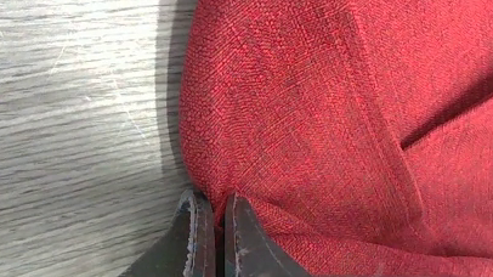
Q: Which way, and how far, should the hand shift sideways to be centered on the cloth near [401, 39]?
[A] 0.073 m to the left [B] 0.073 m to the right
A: [B]
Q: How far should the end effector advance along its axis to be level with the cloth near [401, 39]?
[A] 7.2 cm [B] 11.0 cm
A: [A]
